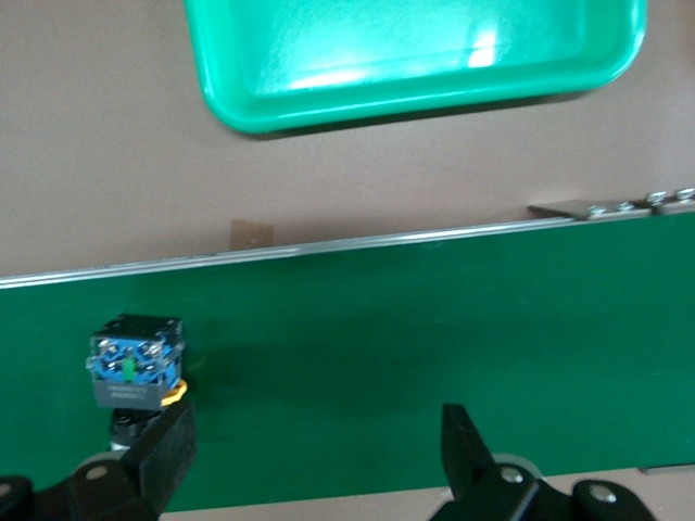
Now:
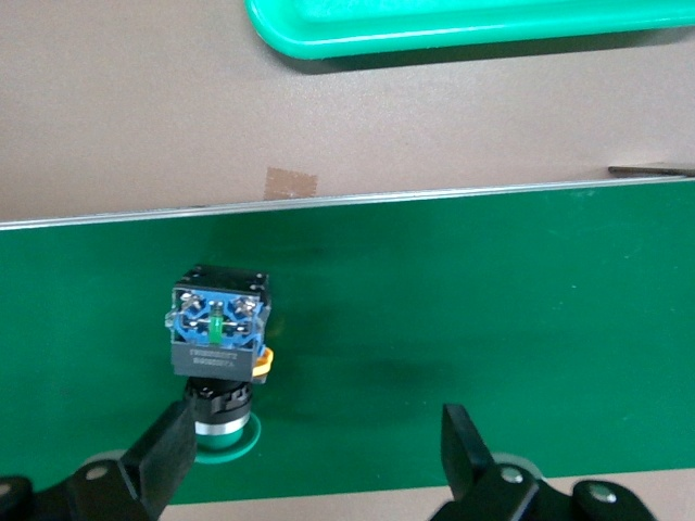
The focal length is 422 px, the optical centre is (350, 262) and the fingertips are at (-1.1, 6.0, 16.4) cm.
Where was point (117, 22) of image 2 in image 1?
[101, 106]
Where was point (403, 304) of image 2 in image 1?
[335, 336]
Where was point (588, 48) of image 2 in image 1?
[499, 108]
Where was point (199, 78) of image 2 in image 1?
[170, 148]
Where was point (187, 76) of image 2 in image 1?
[160, 146]
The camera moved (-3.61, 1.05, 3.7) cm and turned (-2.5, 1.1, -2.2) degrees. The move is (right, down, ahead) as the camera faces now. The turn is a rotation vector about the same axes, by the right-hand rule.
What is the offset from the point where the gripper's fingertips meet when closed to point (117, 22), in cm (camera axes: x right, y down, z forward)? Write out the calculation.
In image 1: (101, 106)
Lens distortion: small
Corrected for the turn = (101, 106) rotated by (2.5, -1.1, 2.2) degrees = (92, 73)
Shift in y = 73 - 22 = 51 px
Pixels from centre = 73 - 262 = -189 px
Depth = (focal length * move down - pixels from centre * move ahead) / shift = (422 * 1.05 - (-189) * 3.7) / 51 = (443.1 - (-699.3)) / 51 = 1142.4 / 51 = 22.4 cm
Right of the camera: about -12.5 cm
Down from the camera: about -12.9 cm
Offset = (right, down, depth) - fingertips = (-12.5, -12.9, 22.4) - (-1.1, 6.0, 16.4) = (-11.4, -18.9, 6.0) cm
Is that point where the fingertips would close? no
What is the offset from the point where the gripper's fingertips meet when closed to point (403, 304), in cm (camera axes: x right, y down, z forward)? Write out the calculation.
In image 1: (335, 336)
Lens distortion: small
Corrected for the turn = (335, 336) rotated by (2.5, -1.1, 2.2) degrees = (325, 316)
Shift in x = 325 - 403 = -78 px
Pixels from centre = 325 - 350 = -25 px
Depth = (focal length * move right - pixels from centre * move ahead) / shift = (422 * (-3.61) - (-25) * 3.7) / (-78) = (-1523.42 - (-92.5)) / (-78) = -1430.92 / (-78) = 18.3 cm
Right of the camera = (x - centre x) * depth / focal length = (403 - 350) * 18.3 / 422 = 2.3 cm
Down from the camera = (y - centre y) * depth / focal length = (304 - 262) * 18.3 / 422 = 1.8 cm
Offset = (right, down, depth) - fingertips = (2.3, 1.8, 18.3) - (-1.1, 6.0, 16.4) = (3.4, -4.2, 1.9) cm
Is that point where the fingertips would close? no
